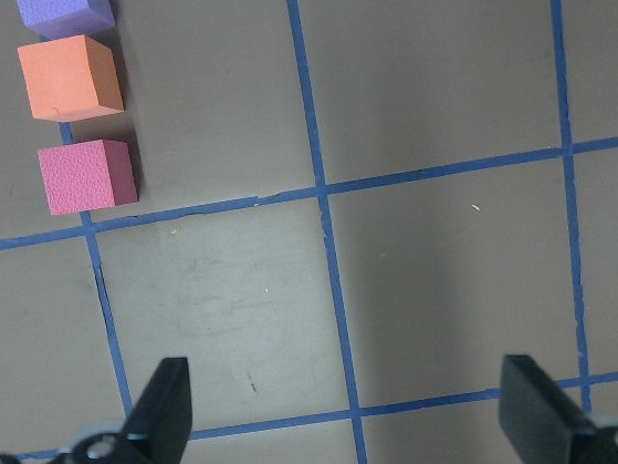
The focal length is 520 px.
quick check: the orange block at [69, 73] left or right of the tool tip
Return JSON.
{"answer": "left"}

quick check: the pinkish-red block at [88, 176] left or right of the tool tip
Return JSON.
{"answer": "left"}

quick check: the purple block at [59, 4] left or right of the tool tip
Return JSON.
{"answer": "left"}

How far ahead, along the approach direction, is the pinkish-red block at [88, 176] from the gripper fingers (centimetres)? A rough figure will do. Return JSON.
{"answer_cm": 31}

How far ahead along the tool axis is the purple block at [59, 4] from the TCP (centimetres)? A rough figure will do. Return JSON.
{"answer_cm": 31}

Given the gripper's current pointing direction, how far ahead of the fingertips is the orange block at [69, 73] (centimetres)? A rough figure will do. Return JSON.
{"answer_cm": 31}

